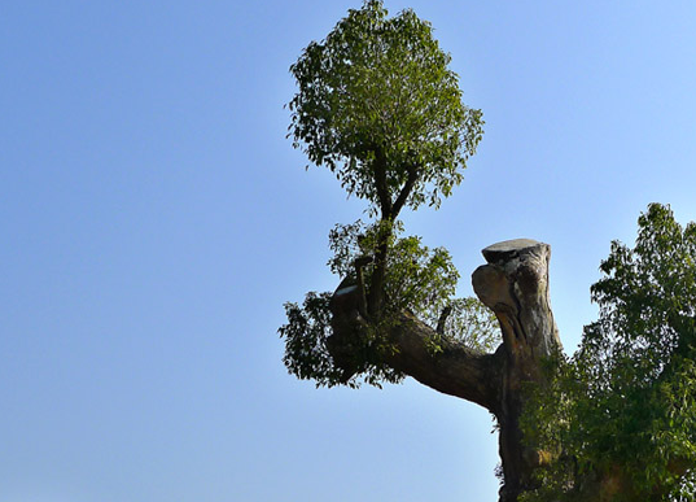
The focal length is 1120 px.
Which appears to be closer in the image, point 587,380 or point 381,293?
point 587,380

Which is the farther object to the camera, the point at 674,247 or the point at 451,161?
the point at 451,161

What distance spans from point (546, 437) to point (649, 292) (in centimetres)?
185

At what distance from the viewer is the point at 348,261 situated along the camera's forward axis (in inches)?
542

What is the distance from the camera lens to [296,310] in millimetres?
14523

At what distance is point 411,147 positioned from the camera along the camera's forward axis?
13568 mm

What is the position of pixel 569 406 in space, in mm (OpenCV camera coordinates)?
(2255, 1579, 11197)

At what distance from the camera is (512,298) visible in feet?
40.4

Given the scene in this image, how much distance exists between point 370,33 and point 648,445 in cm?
624

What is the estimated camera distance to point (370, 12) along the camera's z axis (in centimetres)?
1379

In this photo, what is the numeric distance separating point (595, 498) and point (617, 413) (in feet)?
3.01

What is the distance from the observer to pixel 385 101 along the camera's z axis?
532 inches

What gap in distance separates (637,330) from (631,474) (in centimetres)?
160

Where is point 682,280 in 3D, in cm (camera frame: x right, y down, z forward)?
(339, 29, 1116)

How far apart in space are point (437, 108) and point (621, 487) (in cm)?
531

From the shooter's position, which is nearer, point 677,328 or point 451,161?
point 677,328

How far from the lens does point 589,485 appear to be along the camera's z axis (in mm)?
10821

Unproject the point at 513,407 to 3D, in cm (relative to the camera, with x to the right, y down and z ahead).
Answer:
(186, 176, 1239)

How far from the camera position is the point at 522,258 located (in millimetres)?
12225

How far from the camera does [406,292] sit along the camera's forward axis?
13726 mm

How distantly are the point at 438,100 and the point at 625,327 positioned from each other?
12.7ft
